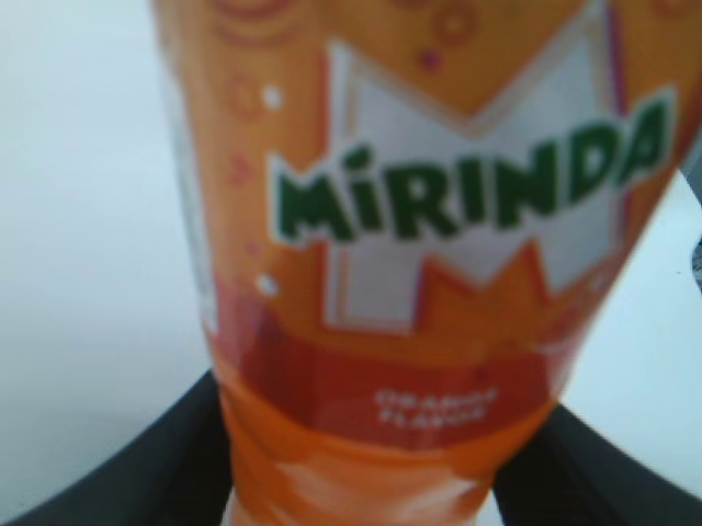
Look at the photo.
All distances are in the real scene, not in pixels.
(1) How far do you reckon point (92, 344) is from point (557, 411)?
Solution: ~165 millimetres.
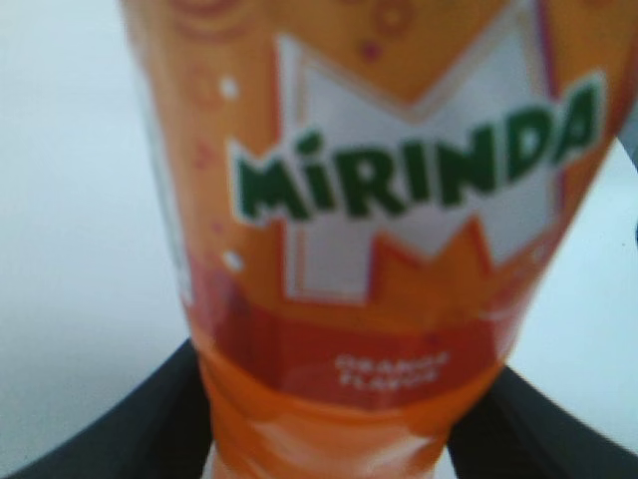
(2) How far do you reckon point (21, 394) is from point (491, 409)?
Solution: ~156 millimetres.
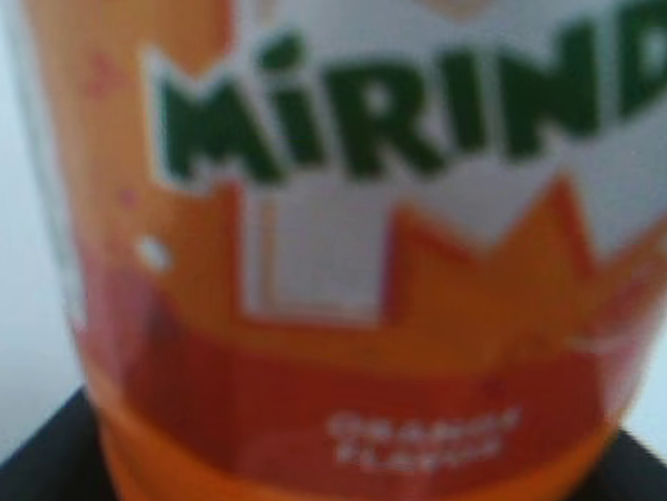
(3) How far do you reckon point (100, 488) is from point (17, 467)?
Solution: ~13 millimetres.
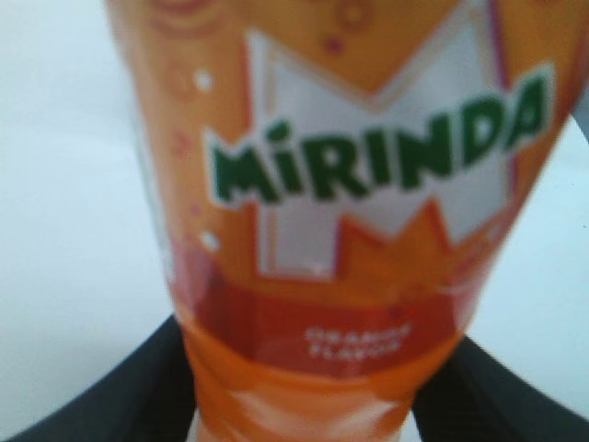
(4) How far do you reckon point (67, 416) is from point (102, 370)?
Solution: ~106 millimetres.
